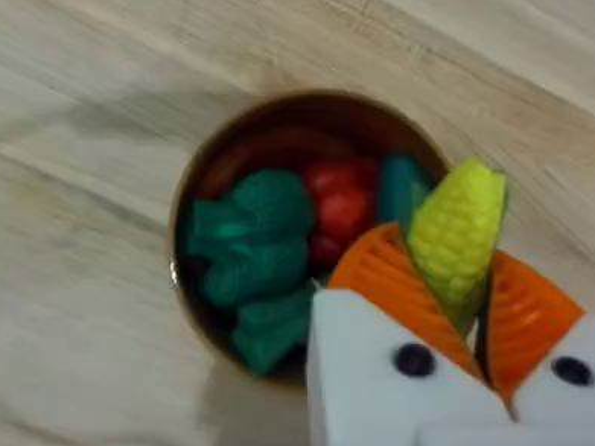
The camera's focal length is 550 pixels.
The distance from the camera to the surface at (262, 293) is 25.3cm.
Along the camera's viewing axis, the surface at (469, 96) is 36.8cm out.
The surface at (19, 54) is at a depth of 31.7cm.
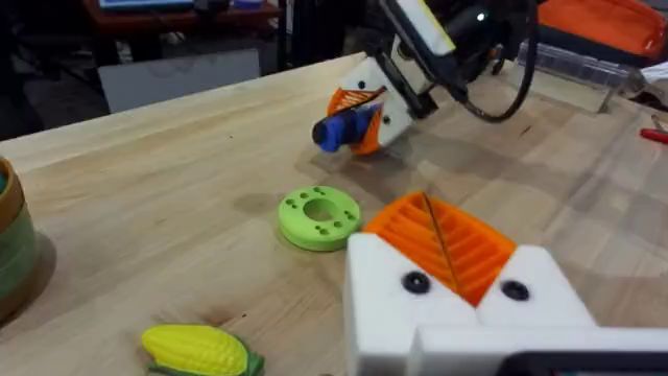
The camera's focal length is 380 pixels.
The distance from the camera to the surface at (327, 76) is 76.2cm.
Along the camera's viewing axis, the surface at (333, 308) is 33.6cm out.
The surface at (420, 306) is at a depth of 10.8cm.
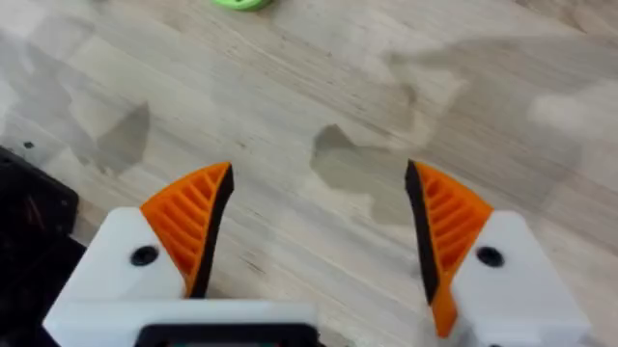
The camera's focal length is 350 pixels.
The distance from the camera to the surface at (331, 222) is 35.9cm.
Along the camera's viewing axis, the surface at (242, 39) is 34.3cm out.
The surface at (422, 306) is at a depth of 35.1cm.
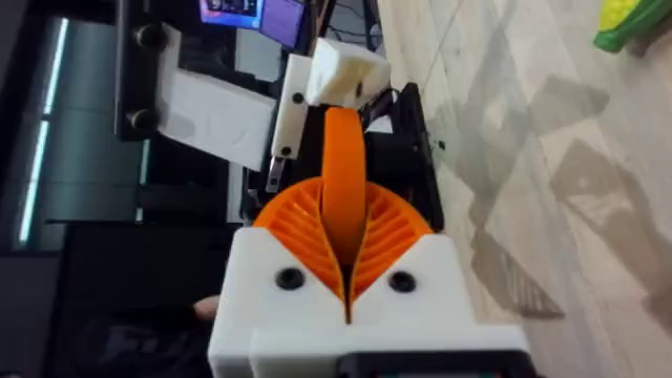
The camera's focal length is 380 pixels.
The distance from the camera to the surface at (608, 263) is 23.0cm.
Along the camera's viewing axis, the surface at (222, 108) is 29.5cm out.
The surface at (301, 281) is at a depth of 13.3cm.
